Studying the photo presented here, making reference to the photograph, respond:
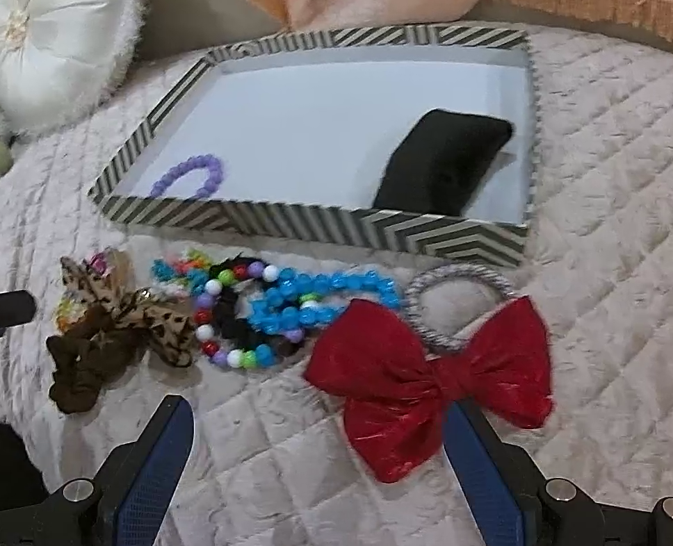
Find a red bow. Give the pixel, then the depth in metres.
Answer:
(427, 377), 0.174 metres

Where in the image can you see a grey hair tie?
(455, 287)

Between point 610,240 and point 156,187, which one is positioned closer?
point 610,240

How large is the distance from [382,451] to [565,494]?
0.098m

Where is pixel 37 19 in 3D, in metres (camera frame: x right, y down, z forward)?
(-0.421, -0.377, 0.426)

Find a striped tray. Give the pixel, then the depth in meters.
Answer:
(309,221), 0.244 meters

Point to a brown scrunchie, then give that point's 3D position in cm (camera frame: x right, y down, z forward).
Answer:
(79,363), at (-15.8, 5.5, 22.6)

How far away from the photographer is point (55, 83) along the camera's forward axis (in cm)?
46.5

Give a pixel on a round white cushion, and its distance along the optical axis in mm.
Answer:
(58, 23), 421 mm

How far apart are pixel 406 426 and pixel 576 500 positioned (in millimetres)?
100

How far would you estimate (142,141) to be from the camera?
1.171 ft

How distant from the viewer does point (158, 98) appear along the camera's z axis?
0.474 metres

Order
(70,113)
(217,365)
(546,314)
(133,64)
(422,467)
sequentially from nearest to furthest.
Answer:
(422,467)
(546,314)
(217,365)
(70,113)
(133,64)

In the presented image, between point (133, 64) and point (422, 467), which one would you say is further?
point (133, 64)

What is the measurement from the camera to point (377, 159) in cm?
29.3

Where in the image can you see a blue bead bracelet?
(309, 294)

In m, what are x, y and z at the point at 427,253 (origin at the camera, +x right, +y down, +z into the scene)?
(0.051, -0.011, 0.234)

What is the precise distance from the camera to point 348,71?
0.375 metres

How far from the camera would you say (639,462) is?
0.473 feet

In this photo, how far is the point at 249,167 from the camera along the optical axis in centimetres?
32.4

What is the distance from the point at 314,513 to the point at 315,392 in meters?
0.060

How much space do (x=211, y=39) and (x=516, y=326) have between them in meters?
0.619

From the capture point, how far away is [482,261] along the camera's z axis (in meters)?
0.224
